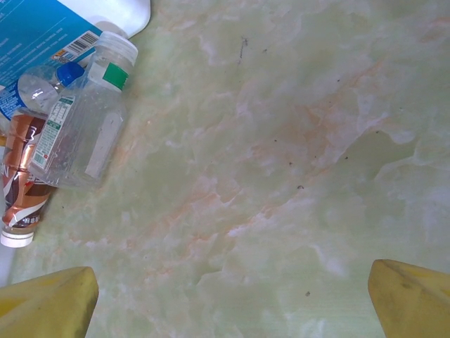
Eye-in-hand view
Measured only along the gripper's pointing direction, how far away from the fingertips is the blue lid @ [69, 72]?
Still 270 mm.
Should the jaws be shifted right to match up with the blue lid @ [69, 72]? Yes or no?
No
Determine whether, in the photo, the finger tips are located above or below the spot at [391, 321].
The finger tips appear above the spot at [391, 321] in the photo.
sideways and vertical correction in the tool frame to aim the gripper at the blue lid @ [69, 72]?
The gripper should go 189 mm to the left and 42 mm up.
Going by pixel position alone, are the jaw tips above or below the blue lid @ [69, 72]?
In the picture, the jaw tips are below the blue lid @ [69, 72].
